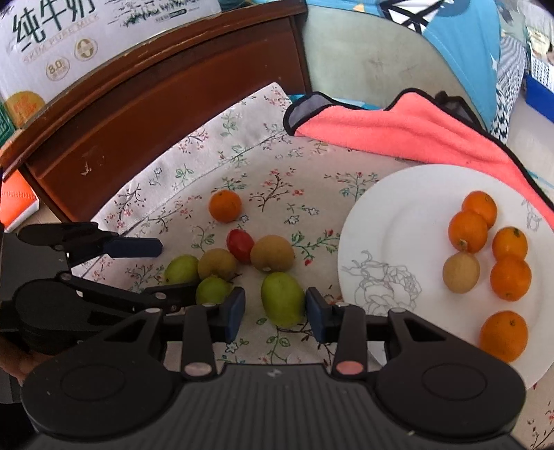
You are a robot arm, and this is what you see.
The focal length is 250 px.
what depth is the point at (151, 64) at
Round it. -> ~22 centimeters
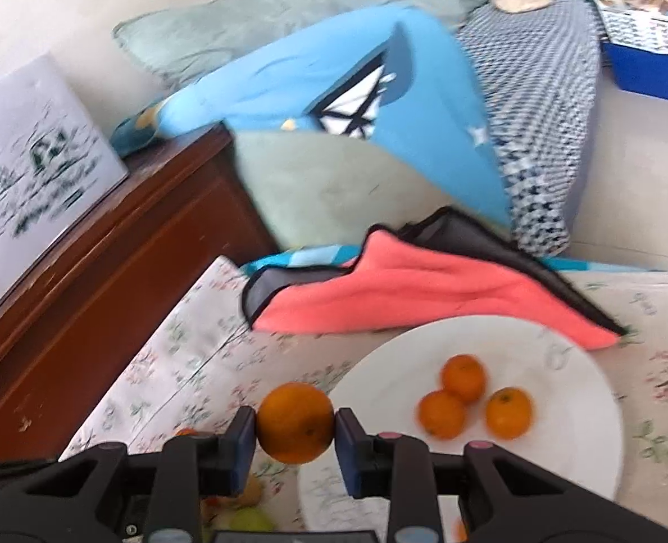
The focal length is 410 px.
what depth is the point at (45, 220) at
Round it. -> ~37 centimeters
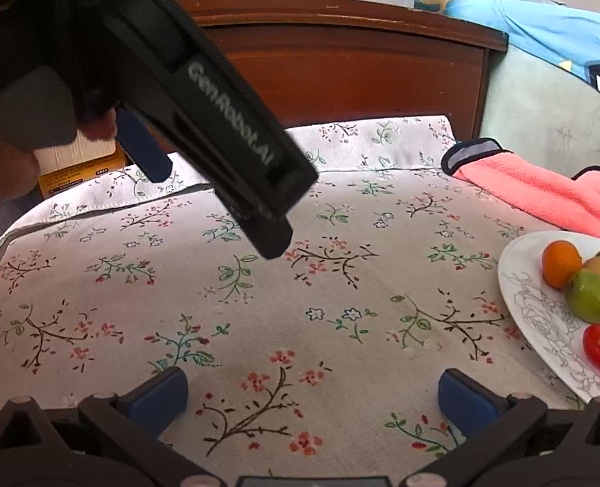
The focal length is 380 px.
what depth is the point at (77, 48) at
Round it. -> ~9 centimeters
